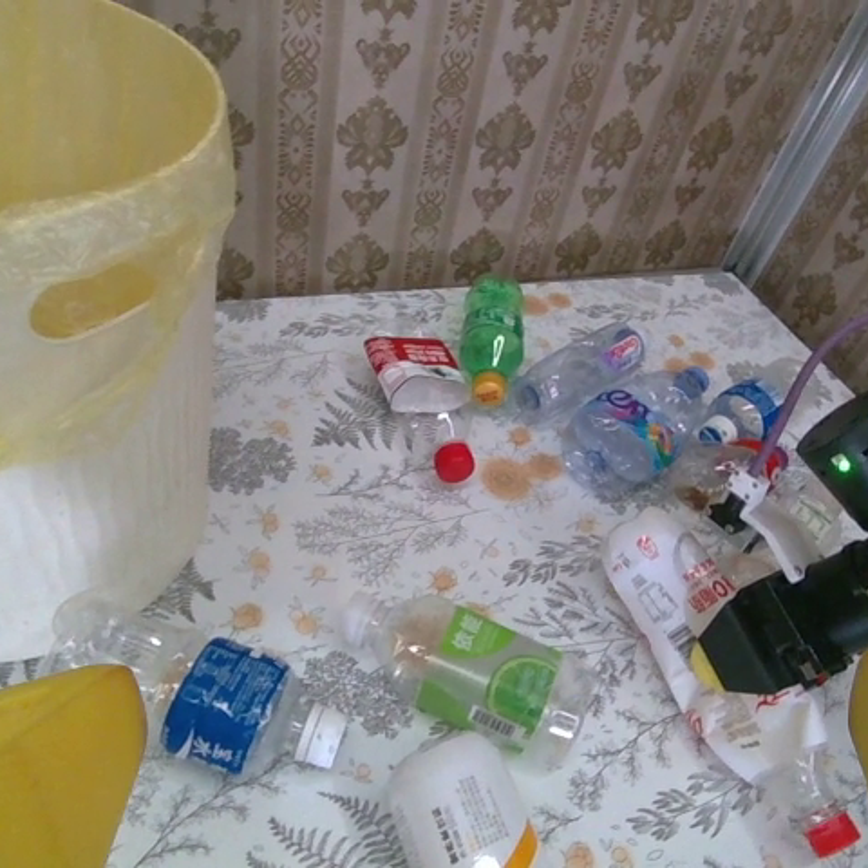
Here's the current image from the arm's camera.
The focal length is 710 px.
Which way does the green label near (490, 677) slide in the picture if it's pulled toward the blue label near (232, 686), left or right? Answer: left
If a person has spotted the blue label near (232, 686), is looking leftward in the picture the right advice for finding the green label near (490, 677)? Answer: no
